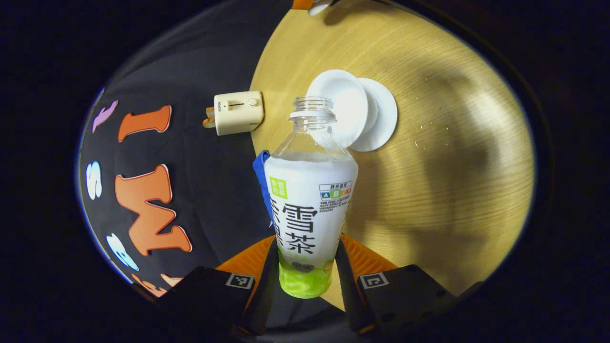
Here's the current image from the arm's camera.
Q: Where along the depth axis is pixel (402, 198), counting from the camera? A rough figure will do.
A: Around 0.15 m.
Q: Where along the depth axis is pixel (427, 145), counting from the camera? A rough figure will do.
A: 0.11 m or so.
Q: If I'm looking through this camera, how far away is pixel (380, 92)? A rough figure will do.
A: Maybe 0.13 m.
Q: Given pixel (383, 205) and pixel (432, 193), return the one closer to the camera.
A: Pixel (432, 193) sits closer.
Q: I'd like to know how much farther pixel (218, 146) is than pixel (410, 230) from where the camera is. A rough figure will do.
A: Approximately 0.41 m.
